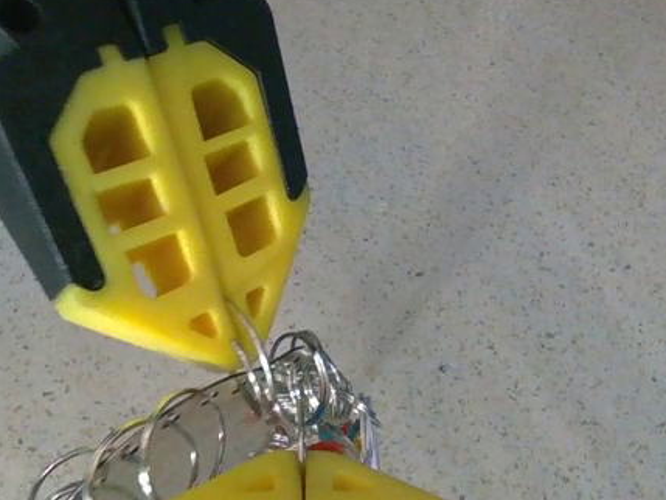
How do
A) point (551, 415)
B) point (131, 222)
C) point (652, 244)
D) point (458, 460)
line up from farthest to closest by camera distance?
point (652, 244), point (551, 415), point (458, 460), point (131, 222)

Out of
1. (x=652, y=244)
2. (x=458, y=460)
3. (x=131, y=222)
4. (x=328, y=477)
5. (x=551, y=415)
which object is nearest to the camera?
(x=328, y=477)

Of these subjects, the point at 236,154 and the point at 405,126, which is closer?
the point at 236,154

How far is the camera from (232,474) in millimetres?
80

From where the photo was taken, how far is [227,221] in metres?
0.117

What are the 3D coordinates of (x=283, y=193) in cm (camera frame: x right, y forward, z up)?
(-1.0, 11.9, 1.1)

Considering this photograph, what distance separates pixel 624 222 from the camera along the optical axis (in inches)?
17.13

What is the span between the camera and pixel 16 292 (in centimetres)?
34.5

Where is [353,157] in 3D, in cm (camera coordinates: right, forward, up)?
(1.4, 44.1, 6.6)

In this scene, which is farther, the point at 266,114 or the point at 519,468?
the point at 519,468

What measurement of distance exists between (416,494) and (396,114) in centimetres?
42.2

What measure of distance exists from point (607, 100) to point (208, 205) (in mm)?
489

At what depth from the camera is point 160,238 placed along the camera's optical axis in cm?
10.5

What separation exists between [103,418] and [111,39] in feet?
0.853

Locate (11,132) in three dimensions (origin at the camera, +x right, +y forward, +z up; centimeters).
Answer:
(-4.8, 8.8, 1.8)

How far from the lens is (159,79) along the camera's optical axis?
10.0 cm

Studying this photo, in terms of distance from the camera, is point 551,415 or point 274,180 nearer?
point 274,180

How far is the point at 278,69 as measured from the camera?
0.373 feet

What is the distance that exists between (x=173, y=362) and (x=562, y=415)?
0.219m

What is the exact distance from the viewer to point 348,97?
0.479 m

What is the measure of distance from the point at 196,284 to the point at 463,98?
42.4 centimetres

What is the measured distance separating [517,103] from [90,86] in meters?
0.455

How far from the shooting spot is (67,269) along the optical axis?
0.312 ft
